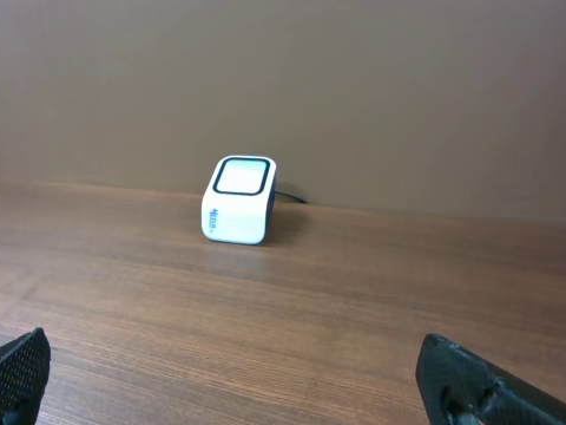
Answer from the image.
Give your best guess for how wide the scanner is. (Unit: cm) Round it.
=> 10 cm
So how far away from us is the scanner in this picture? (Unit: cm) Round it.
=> 51 cm
